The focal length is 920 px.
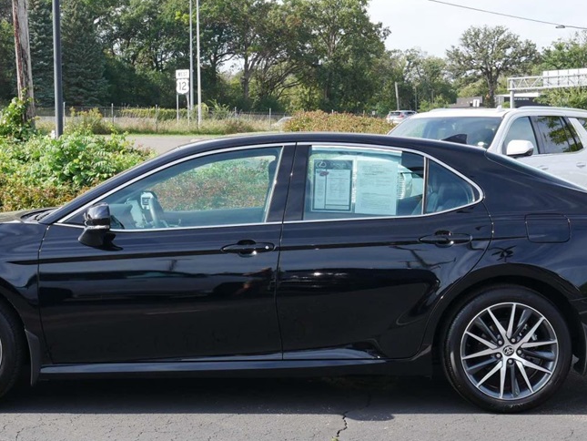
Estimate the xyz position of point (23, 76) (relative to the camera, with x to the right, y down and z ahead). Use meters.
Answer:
(-6.21, -3.32, 20.97)

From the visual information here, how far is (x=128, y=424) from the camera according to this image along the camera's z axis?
5056mm

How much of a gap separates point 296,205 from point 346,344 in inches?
32.9

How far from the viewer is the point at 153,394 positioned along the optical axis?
18.5ft

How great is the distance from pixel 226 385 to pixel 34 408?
1203 millimetres

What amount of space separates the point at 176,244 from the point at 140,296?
349 mm

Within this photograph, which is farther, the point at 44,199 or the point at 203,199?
the point at 44,199

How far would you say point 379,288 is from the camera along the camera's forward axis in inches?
204

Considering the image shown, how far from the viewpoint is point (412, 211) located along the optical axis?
5342 millimetres

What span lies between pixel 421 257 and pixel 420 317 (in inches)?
13.2

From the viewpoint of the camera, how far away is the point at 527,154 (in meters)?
11.3

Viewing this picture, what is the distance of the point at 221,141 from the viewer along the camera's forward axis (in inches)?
215

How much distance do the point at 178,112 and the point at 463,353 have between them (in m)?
55.4

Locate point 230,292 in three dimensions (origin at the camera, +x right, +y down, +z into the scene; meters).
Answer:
(-0.35, 0.40, 5.10)

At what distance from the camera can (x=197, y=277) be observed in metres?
5.10

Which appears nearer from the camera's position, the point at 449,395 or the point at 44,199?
the point at 449,395

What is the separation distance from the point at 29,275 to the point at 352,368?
1.88m

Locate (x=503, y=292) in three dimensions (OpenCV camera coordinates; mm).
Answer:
(1178, 401, 5247)

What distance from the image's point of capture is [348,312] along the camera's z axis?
5.17 metres

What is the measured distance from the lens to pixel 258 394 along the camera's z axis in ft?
18.5

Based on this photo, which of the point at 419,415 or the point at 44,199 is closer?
the point at 419,415
